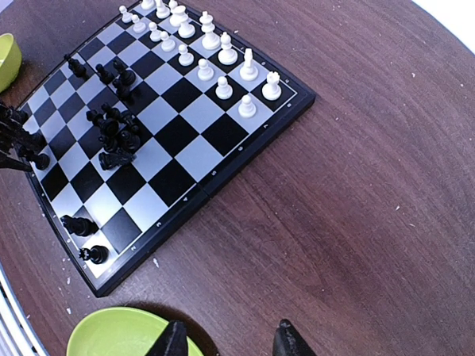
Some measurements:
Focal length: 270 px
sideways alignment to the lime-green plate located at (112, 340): left: 11 centimeters
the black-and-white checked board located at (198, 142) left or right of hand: left
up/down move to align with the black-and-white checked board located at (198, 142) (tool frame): up: 3 centimeters
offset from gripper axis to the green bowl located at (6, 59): left: 32 centimeters; up: 15 centimeters
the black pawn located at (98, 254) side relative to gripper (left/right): left
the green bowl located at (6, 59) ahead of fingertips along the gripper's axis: 26 centimeters
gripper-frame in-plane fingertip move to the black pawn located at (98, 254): left: 11 centimeters; down: 5 centimeters
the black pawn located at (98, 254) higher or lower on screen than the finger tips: higher
